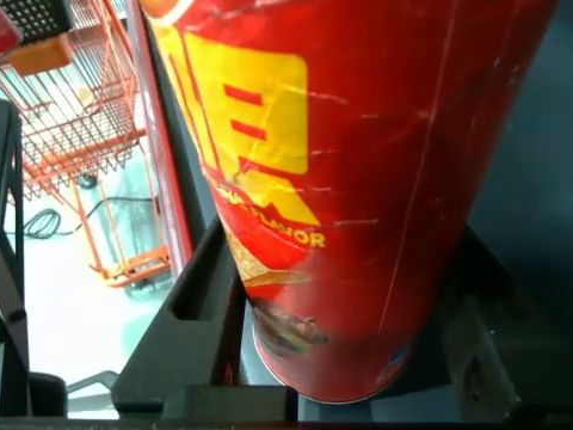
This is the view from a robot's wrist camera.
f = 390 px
Tell me the distance from the viewpoint to the spot at (x=552, y=213). Report lengths in meters. Reply in plain English.
=> Looking through the camera, the spot at (x=552, y=213) is about 0.21 m away.
The spot at (x=123, y=262) — depth, in meters? Reply in plain English.
=> The photo places the spot at (x=123, y=262) at a depth of 1.23 m.
which of the spot at (x=72, y=315) and the spot at (x=567, y=63) does the camera see from farther away
Reply in plain English.
=> Depth comparison of the spot at (x=72, y=315) and the spot at (x=567, y=63): the farther is the spot at (x=72, y=315).
Please estimate how far the spot at (x=567, y=63) lies from the spot at (x=78, y=281). Report lengths in meters. Reply in plain English.
=> A straight line from the spot at (x=567, y=63) to the spot at (x=78, y=281) would be 1.37 m long.
Say which is nearer to the lens: the spot at (x=78, y=281) or the spot at (x=538, y=225). Reply in plain English.
=> Comparing how far the spot at (x=78, y=281) and the spot at (x=538, y=225) are from the camera, the nearer is the spot at (x=538, y=225).
